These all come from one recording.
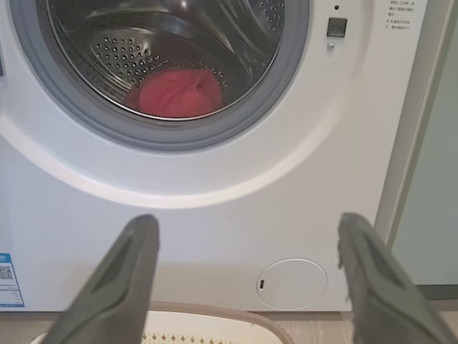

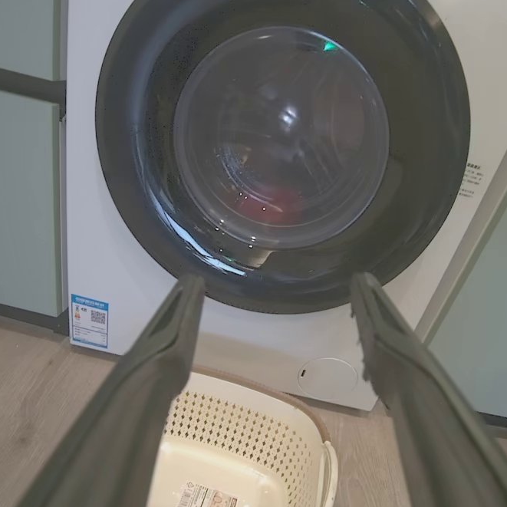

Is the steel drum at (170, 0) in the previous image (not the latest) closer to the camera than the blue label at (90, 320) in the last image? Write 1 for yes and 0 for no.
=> 1
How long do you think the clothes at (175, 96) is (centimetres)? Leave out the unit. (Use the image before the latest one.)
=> 11.2
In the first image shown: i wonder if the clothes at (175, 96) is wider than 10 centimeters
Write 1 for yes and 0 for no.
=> 0
